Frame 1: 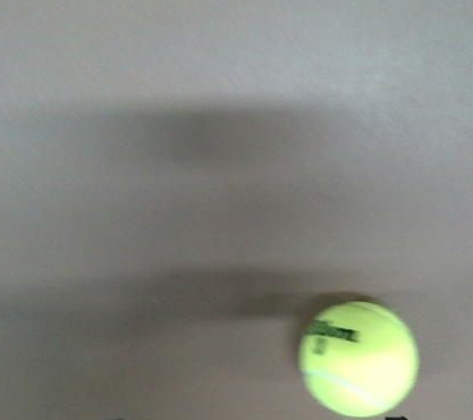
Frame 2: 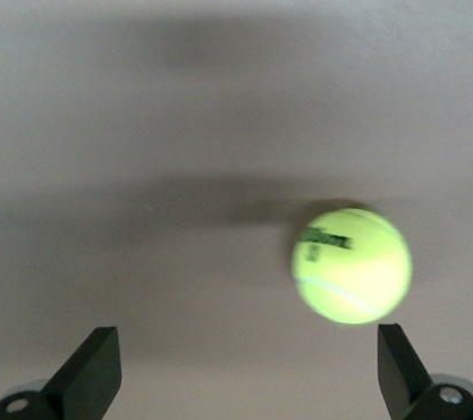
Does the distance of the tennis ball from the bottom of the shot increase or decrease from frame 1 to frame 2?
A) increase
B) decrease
A) increase
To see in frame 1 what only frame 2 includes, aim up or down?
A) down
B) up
A) down
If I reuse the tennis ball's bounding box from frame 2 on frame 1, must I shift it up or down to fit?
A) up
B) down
B) down
